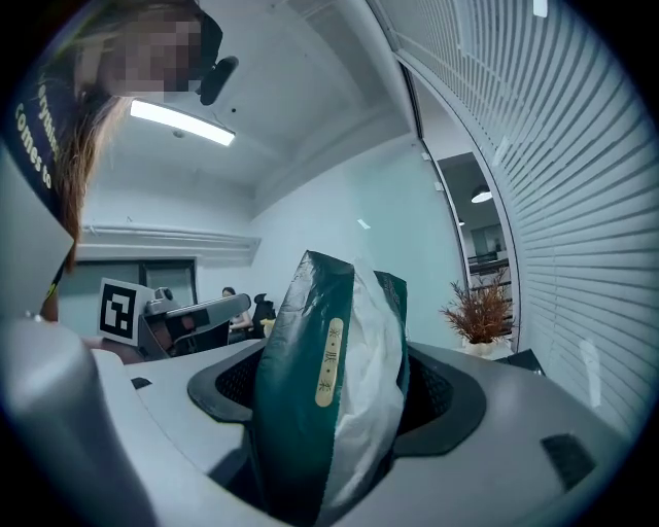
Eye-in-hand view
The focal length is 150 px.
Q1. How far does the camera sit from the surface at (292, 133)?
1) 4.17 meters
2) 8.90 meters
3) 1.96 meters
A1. 3) 1.96 meters

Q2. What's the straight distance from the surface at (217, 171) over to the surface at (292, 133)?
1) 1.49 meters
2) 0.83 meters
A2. 1) 1.49 meters

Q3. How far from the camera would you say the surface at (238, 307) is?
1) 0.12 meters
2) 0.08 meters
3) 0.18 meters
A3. 3) 0.18 meters

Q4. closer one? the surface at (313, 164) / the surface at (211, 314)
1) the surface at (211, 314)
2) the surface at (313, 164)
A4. 1) the surface at (211, 314)

